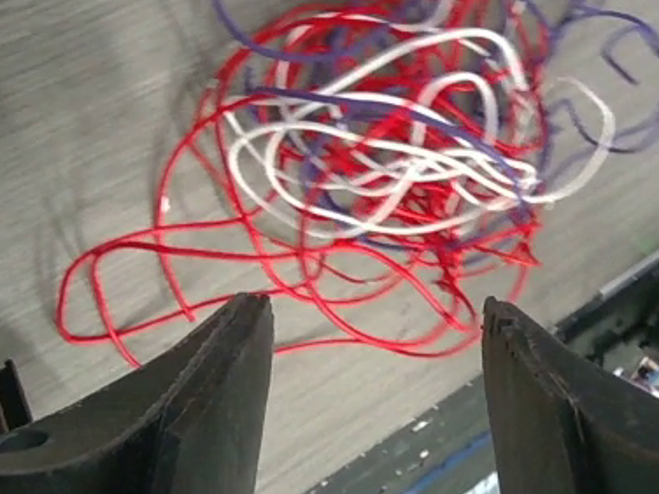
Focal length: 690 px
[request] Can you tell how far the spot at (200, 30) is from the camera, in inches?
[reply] 7.4 inches.
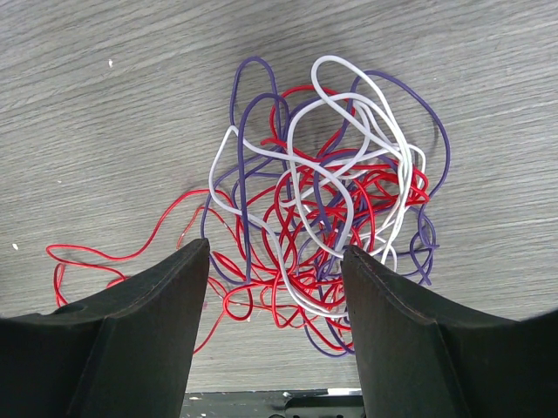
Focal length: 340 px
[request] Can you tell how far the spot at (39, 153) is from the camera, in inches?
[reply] 8.3 inches.
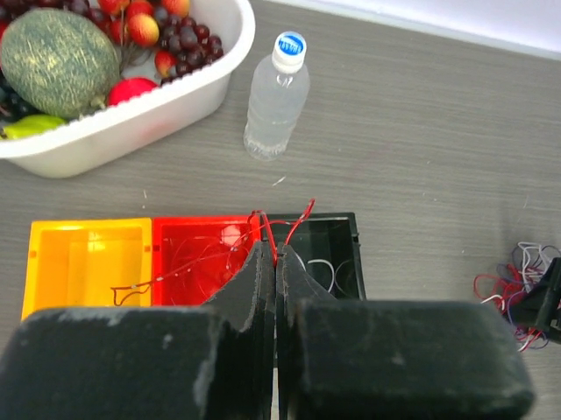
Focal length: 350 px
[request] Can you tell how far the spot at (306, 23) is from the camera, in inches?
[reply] 23.2 inches.
